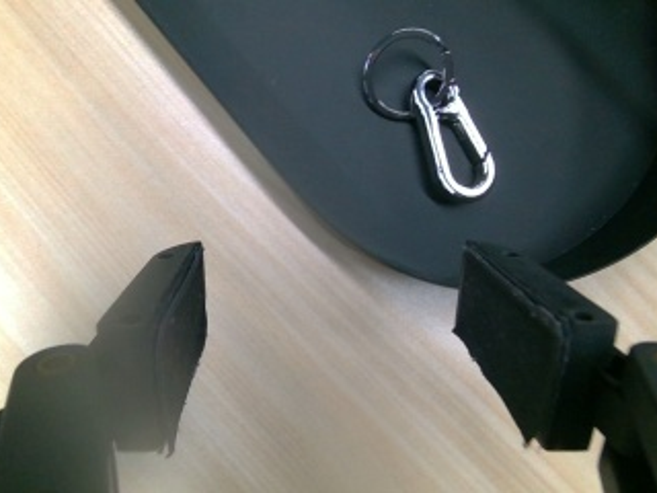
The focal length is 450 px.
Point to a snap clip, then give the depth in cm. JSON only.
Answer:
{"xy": [452, 142], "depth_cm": 16.8}

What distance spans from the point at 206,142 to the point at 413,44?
0.279 ft

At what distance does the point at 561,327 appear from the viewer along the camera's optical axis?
0.071 m

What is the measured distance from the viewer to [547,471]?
0.174 m

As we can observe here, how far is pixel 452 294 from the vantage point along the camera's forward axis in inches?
6.70

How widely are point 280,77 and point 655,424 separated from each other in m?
0.148

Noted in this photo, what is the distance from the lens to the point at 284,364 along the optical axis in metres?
0.166

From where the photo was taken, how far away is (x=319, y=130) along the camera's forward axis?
166 mm

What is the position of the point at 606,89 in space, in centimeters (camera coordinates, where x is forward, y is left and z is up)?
(17.0, -10.1, 5.7)

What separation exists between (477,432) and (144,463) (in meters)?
0.125

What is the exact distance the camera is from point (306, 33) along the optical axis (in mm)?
165

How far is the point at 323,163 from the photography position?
16.6cm

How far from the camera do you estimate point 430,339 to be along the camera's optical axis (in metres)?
0.170

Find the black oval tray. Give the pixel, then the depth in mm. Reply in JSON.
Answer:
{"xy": [290, 124], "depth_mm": 165}

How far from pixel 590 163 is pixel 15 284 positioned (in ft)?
0.717

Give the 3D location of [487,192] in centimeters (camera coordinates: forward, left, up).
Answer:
(16.7, -5.7, 2.0)
